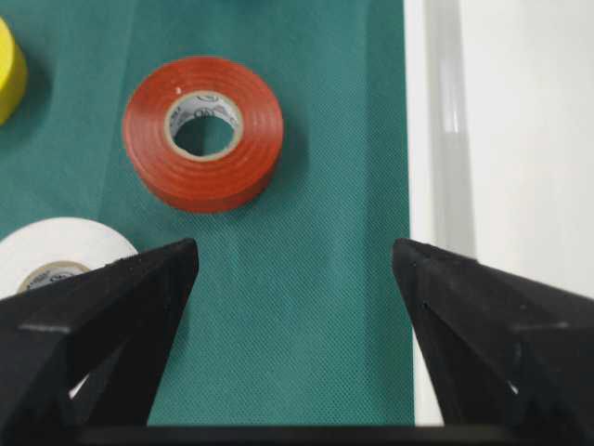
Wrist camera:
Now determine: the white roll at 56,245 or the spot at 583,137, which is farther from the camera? The spot at 583,137 is deeper.
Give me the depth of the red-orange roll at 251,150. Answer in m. The depth is 0.276 m.
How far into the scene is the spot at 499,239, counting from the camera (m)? That's 0.289 m.
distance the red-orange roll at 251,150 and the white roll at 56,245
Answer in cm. Close to 9.5 cm.
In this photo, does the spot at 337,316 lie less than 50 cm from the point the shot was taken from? Yes
